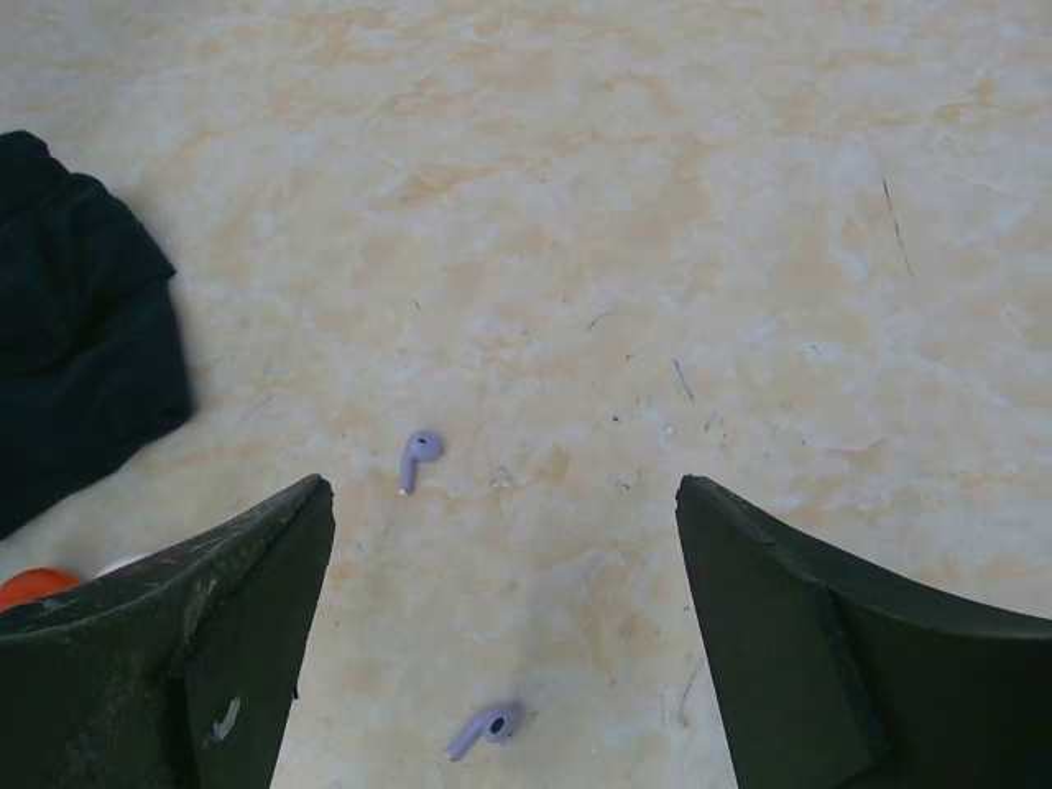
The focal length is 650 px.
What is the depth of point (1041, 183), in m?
0.337
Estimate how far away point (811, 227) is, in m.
0.347
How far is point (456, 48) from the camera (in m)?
0.465
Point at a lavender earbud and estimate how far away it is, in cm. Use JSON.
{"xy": [424, 444], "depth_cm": 31.5}
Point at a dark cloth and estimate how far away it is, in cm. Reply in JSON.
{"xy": [92, 369], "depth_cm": 33.3}
